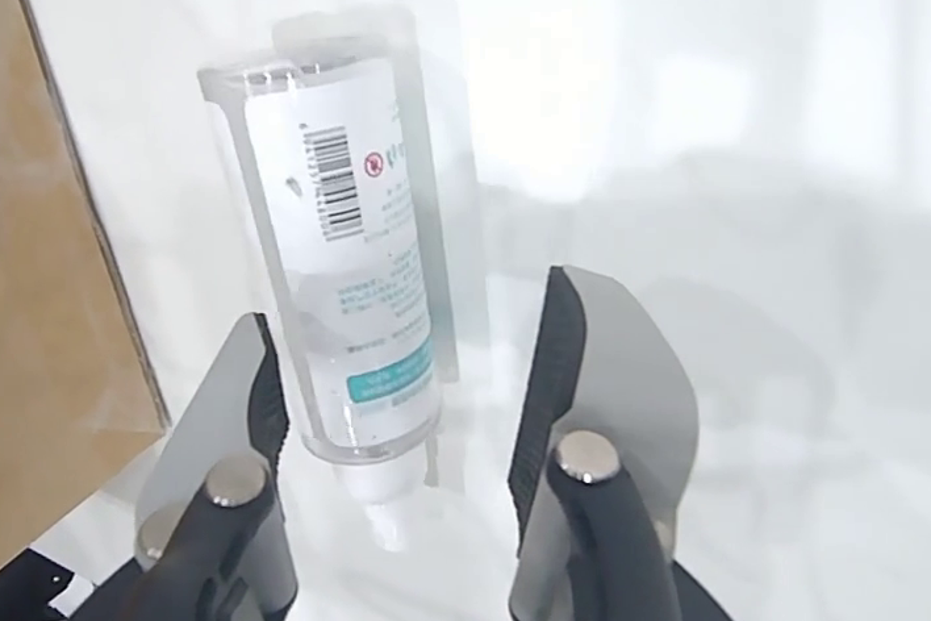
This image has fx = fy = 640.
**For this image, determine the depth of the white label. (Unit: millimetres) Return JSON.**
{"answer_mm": 132}

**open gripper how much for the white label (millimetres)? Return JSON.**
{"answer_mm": 32}

